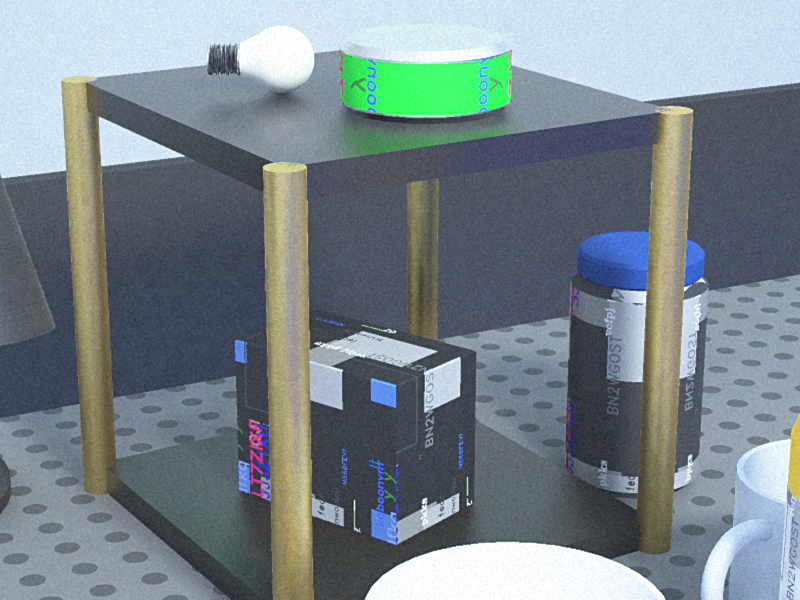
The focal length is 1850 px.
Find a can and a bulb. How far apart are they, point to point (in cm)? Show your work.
Can: pixel (425, 73), depth ≈ 87.3 cm
Bulb: pixel (266, 59), depth ≈ 93.4 cm
Difference in the image plane ≈ 8.1 cm
Depth difference = 93.4 - 87.3 = 6.1 cm
Straight-line distance = √(difference in the image plane² + depth difference²) = √(8.1² + 6.1²) = 10.1 cm
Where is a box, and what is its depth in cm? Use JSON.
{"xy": [370, 425], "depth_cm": 94.4}
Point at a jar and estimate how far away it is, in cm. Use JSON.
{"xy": [619, 362], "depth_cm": 101.9}
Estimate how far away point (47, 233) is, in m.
1.32
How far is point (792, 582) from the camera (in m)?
0.78
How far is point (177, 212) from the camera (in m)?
1.36
